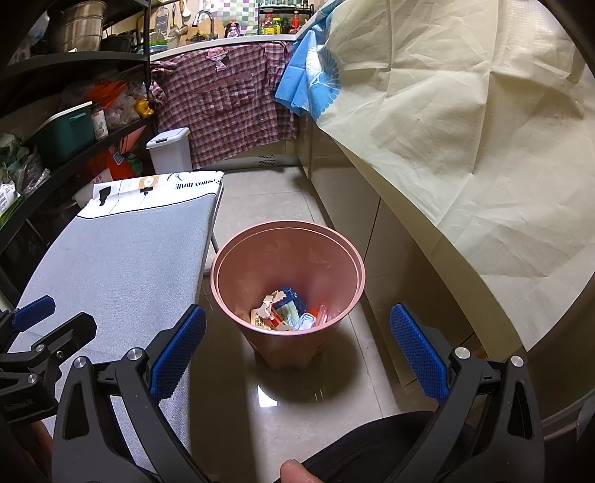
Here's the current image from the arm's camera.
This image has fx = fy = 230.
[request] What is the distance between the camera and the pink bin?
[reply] 38.8 cm
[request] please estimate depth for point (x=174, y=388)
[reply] 6.6 cm
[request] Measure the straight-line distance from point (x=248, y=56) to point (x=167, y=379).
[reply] 131.4 cm
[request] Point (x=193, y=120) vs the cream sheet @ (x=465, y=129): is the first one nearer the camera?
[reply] no
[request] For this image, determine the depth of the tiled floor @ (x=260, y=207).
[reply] 101.9 cm
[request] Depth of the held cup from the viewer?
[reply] The camera can't see the held cup from here.
